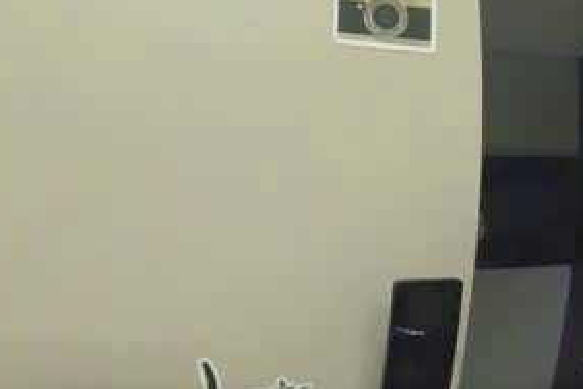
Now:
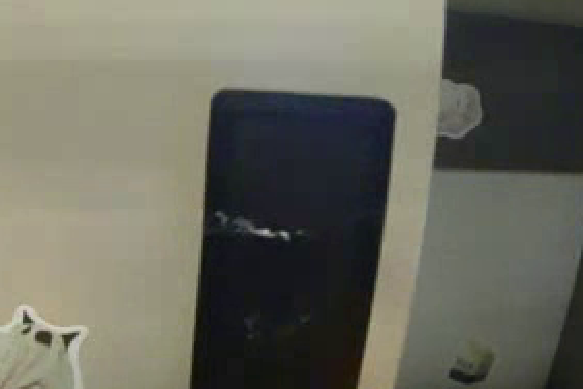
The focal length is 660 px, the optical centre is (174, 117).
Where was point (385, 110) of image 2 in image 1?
[458, 283]
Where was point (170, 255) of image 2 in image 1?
[354, 343]
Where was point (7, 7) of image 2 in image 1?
[276, 230]
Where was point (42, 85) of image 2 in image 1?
[295, 268]
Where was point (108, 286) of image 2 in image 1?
[324, 360]
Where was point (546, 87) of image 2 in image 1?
[540, 211]
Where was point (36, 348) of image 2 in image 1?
out of view
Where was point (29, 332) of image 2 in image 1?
out of view
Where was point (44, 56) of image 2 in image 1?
[295, 254]
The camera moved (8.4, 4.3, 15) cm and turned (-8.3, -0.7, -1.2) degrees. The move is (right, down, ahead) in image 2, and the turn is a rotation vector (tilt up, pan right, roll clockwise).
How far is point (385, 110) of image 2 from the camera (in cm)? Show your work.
In image 1: (458, 283)
Lens distortion: too large to triangulate
Depth by eye ≈ 10.6 cm
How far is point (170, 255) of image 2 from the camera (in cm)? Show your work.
In image 1: (354, 343)
Lens distortion: too large to triangulate
Depth by eye ≈ 14.1 cm
